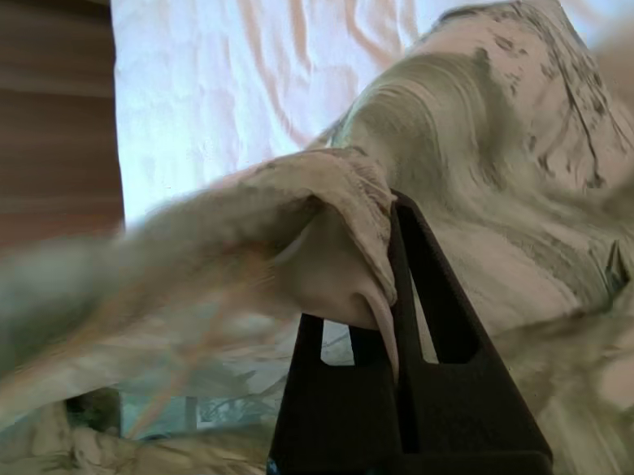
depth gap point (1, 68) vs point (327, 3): 32 in
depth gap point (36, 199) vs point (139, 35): 25 in
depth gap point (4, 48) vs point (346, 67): 33 in
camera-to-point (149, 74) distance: 29 in
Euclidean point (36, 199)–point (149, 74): 32 in
